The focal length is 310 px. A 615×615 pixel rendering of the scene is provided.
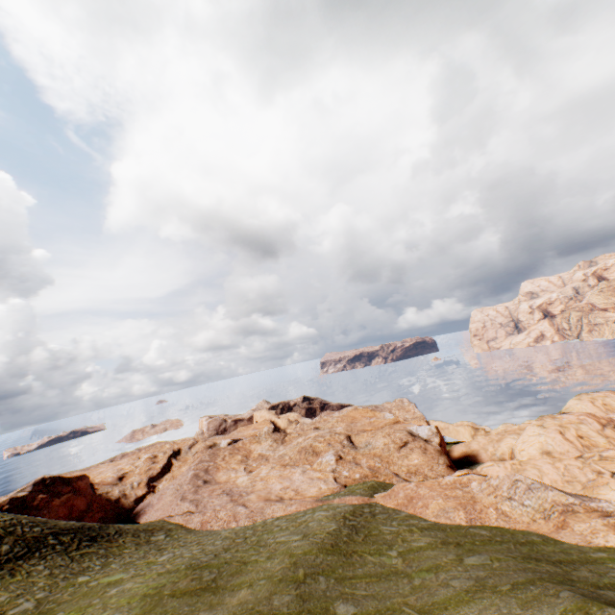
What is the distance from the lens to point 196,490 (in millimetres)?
39594

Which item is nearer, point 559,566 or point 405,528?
point 559,566

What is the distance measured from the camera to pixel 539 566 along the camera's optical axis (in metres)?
12.7

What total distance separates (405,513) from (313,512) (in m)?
7.59

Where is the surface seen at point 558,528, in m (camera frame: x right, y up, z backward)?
(14.17, -12.44, -17.34)

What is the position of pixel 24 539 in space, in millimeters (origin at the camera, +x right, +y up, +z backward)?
(-20276, -16627, -22031)

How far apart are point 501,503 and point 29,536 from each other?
33437 millimetres

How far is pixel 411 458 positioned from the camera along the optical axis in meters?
38.9

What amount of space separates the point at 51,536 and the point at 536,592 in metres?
30.9

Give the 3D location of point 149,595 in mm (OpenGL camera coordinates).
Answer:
(-7876, -14339, -15320)

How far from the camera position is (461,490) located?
2361 centimetres

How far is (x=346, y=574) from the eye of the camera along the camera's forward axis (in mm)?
14594

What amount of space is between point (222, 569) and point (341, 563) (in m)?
6.83

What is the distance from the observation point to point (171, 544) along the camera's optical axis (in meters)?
25.2

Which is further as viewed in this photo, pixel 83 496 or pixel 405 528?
pixel 83 496

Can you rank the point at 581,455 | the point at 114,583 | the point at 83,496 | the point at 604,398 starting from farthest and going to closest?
the point at 604,398 → the point at 83,496 → the point at 581,455 → the point at 114,583

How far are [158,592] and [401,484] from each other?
64.3ft

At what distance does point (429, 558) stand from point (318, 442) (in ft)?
102

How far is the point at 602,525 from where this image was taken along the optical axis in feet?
52.9

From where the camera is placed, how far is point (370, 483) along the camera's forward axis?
109 feet

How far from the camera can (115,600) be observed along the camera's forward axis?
15703 mm

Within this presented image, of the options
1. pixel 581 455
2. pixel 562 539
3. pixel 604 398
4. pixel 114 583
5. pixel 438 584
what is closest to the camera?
pixel 438 584

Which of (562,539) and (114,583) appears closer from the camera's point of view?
(562,539)
